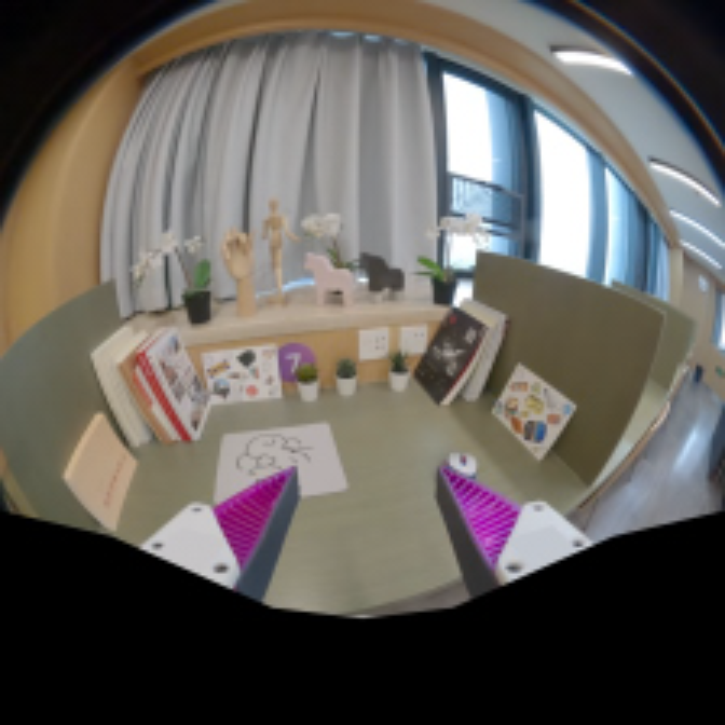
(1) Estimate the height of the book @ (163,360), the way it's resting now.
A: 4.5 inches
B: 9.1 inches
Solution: B
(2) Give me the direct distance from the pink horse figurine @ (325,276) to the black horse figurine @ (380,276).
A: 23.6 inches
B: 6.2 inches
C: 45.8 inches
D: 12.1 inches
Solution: B
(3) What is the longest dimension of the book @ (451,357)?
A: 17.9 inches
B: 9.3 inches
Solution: B
